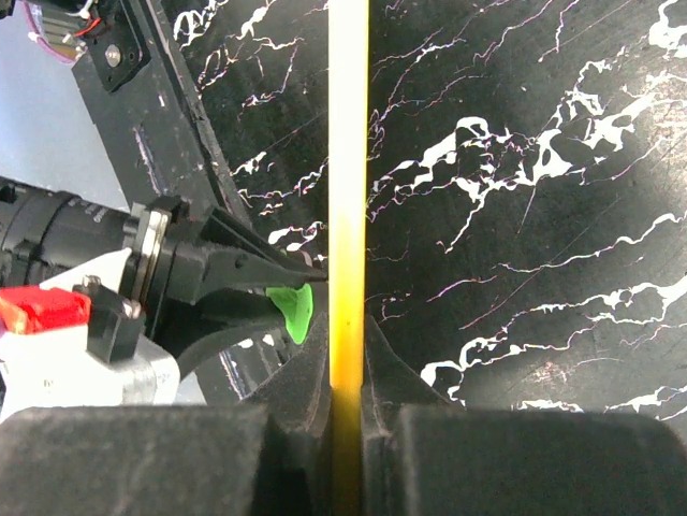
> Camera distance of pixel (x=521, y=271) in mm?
298
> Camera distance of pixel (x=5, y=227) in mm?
192
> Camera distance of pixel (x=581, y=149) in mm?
266
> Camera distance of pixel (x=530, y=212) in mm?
288
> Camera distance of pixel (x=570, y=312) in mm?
286
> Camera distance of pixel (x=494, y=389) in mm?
322
